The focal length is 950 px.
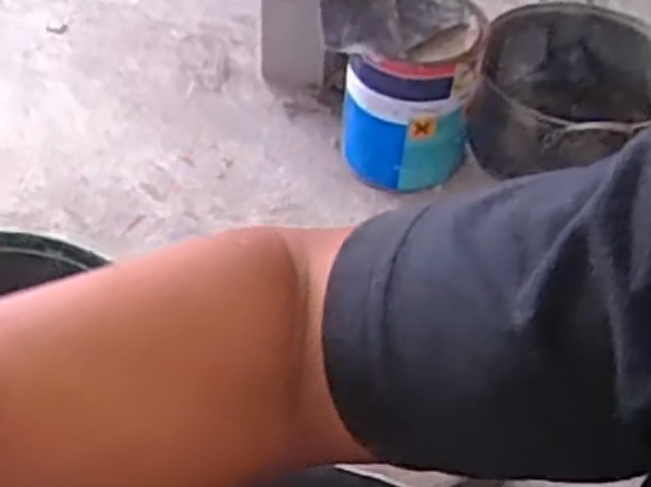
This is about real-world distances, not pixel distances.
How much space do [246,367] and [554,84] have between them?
1.087 metres

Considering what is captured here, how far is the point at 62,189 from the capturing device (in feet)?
4.075

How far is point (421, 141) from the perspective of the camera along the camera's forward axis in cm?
117.3

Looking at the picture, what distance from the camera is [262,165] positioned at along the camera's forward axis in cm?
125.0

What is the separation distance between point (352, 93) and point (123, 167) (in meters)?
0.328

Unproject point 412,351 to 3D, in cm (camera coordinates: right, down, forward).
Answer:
(2.6, 3.3, 28.9)

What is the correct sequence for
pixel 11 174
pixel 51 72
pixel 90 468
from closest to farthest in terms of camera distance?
1. pixel 90 468
2. pixel 11 174
3. pixel 51 72

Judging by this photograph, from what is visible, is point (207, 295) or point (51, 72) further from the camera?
point (51, 72)

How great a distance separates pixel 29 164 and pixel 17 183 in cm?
3.9

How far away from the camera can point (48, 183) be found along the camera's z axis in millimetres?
1242

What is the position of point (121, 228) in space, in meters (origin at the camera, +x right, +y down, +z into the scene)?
(-0.257, -0.019, 1.183)

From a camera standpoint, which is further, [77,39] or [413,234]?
[77,39]

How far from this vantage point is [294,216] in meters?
1.151

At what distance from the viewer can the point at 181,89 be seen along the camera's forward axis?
4.440 feet

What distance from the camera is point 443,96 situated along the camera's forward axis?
115.1 centimetres

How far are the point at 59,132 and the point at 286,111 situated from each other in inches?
12.57

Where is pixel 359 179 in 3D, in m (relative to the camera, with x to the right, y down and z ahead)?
(0.041, -0.078, 1.186)

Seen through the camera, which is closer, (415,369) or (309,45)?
(415,369)

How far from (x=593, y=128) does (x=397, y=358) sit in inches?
35.00

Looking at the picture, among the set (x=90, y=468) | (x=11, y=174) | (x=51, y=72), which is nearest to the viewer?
(x=90, y=468)

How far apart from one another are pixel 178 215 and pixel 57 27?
1.503 feet

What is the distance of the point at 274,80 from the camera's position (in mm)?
1356

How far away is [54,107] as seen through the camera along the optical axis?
1.338 meters
